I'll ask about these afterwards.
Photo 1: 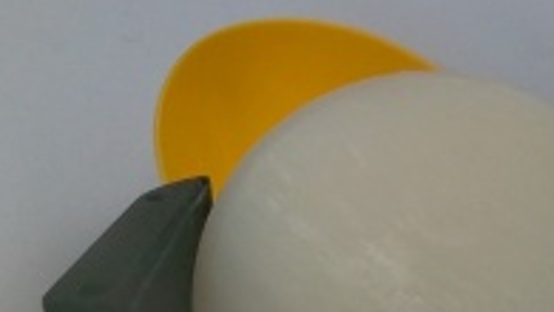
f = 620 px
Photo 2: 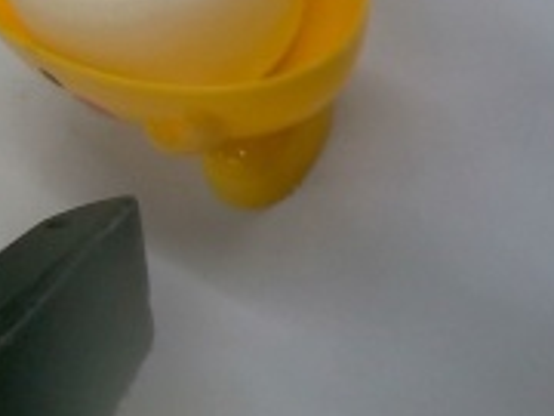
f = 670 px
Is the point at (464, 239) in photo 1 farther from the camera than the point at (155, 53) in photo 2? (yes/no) no
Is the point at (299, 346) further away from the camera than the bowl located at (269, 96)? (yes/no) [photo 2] yes
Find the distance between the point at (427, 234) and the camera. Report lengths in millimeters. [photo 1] about 73 mm
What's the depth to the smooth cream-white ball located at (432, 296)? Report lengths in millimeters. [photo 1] about 69 mm
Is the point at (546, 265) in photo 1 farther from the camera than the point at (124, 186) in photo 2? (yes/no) no
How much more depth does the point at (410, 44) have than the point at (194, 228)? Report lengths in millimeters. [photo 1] about 138 mm
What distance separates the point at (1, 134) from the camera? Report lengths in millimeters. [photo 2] about 223 mm
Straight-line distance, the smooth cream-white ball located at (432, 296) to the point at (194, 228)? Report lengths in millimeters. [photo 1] about 36 mm
